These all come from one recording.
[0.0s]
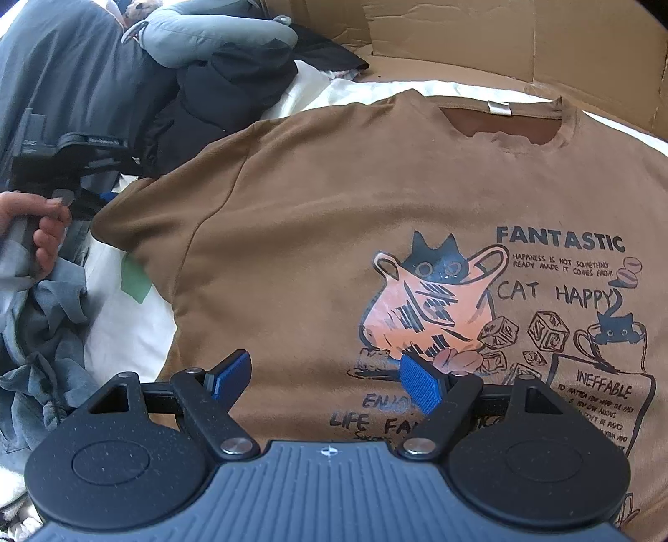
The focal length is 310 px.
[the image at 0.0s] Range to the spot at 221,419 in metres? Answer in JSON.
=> {"estimate_m": 0.065}
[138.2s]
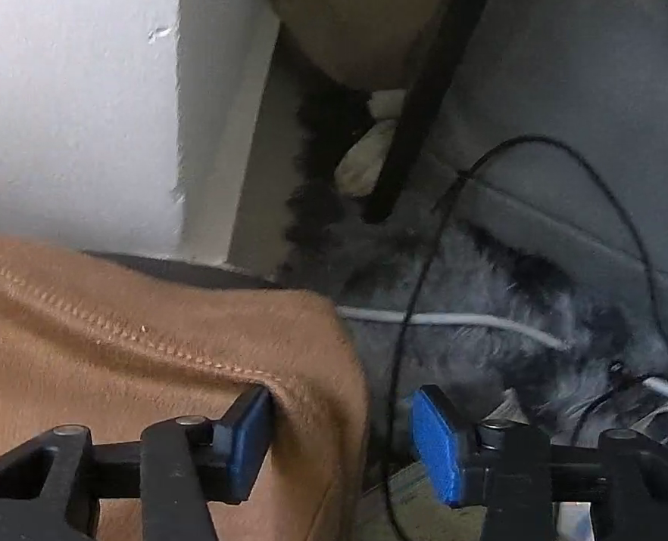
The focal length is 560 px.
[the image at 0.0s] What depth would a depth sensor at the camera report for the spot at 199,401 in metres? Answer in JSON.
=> {"estimate_m": 0.072}
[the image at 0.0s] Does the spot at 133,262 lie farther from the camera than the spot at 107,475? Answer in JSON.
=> {"estimate": true}
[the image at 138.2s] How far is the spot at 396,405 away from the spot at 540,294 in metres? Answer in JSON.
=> {"estimate_m": 0.146}
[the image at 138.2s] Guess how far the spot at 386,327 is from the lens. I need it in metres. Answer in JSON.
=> {"estimate_m": 0.357}
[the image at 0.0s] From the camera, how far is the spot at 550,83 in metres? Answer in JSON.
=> {"estimate_m": 0.326}
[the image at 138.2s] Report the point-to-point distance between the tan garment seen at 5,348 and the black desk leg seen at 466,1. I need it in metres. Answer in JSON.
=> {"estimate_m": 0.274}
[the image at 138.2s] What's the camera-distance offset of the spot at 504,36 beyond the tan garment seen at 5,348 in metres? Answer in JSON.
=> {"estimate_m": 0.158}
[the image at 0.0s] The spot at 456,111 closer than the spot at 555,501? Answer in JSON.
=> {"estimate": false}
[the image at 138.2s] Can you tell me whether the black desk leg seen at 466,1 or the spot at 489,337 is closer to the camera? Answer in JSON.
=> {"estimate": "black desk leg seen at 466,1"}
